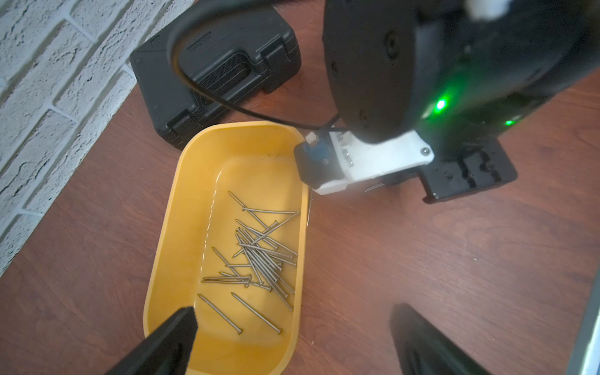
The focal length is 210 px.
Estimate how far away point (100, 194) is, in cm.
38.4
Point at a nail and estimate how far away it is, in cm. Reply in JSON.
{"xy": [201, 296], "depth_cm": 27.4}
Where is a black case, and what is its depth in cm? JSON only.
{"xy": [242, 55], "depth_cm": 29.5}
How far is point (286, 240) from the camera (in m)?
0.27
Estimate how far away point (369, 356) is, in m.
0.22
